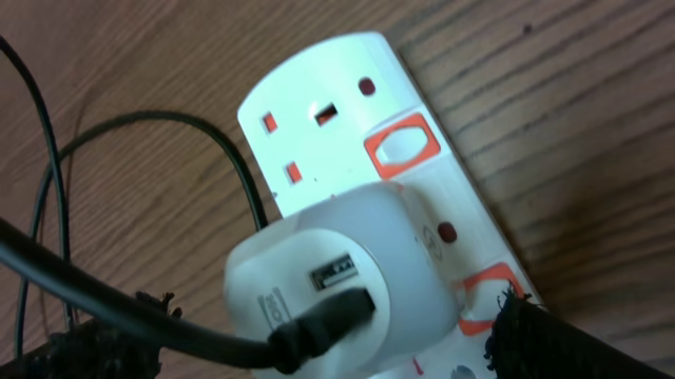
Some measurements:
Quick one: depth of the white adapter located at (338, 279)? [millimetres] Answer in JSON.
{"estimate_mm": 85}

How far off is the socket located at (338, 105) from the hand's fingertips? [millimetres] Answer in JSON.
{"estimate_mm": 69}

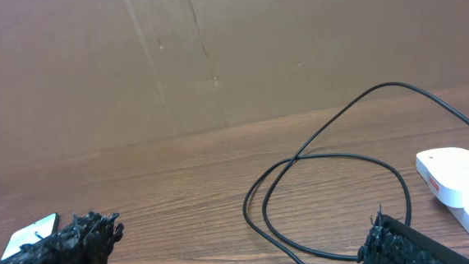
Quick one: depth of the strip located at (458, 176)? [millimetres] Answer in JSON.
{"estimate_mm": 268}

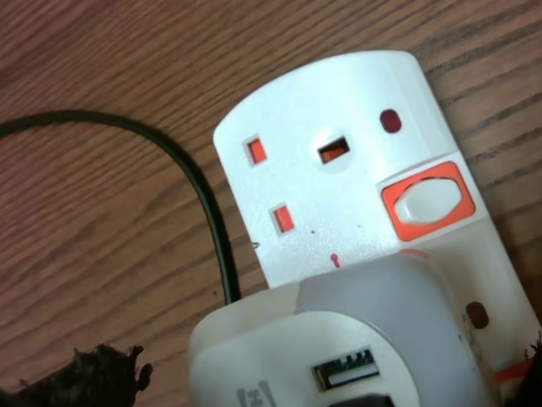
Quick one: depth of the white adapter located at (336, 349)? [millimetres] Answer in JSON.
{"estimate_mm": 78}

